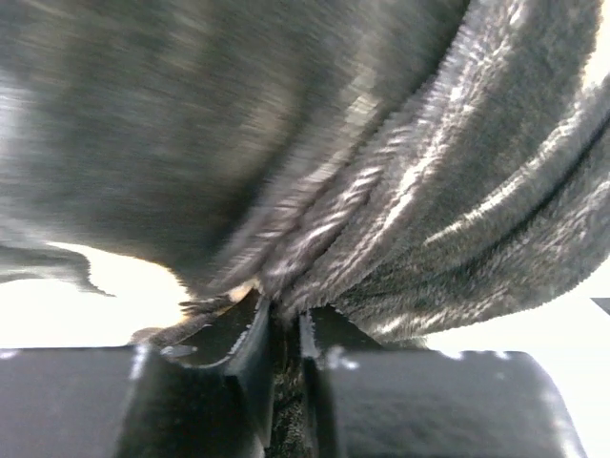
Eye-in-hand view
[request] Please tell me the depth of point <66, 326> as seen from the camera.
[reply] About 15.9 cm.
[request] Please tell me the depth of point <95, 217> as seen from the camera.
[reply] About 9.6 cm.
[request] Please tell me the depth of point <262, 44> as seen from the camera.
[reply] About 8.1 cm.
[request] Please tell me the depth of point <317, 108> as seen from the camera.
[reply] About 9.2 cm.
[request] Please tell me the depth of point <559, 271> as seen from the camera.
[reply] About 11.3 cm.
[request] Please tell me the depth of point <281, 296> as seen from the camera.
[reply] About 10.9 cm.
